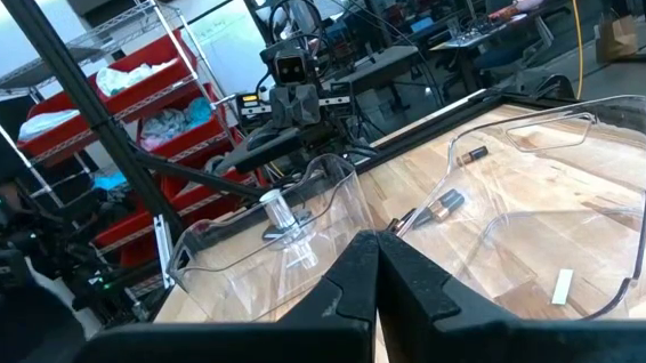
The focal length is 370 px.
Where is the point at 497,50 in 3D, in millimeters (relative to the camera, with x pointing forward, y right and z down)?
(2444, 1181, -886)

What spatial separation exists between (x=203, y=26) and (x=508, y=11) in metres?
2.164

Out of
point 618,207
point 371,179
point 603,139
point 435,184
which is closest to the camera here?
point 618,207

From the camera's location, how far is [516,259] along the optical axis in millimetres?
343

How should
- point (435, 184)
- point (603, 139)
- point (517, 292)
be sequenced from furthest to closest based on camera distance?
point (435, 184)
point (603, 139)
point (517, 292)

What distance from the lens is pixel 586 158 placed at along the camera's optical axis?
17.14 inches

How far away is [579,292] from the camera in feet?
0.922

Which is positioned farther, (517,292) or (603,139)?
(603,139)

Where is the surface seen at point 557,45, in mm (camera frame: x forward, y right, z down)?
(2618, 1724, -1002)

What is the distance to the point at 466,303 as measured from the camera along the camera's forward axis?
0.062 m

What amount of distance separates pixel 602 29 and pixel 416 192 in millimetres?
3020

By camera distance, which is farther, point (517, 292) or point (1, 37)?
point (1, 37)

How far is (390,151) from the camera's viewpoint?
2.554 ft

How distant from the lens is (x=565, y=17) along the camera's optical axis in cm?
258.7

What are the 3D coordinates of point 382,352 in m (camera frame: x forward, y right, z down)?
(0.324, 0.053, 0.151)

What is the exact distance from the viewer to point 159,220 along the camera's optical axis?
75.2 centimetres

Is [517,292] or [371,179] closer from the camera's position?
[517,292]

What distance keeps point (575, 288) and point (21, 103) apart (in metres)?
2.915

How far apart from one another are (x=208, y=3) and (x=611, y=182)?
3.041 metres

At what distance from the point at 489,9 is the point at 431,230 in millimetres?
2545

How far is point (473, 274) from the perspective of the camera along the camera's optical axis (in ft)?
1.158

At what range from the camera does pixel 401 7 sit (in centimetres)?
296.5

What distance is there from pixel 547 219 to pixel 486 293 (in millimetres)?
116
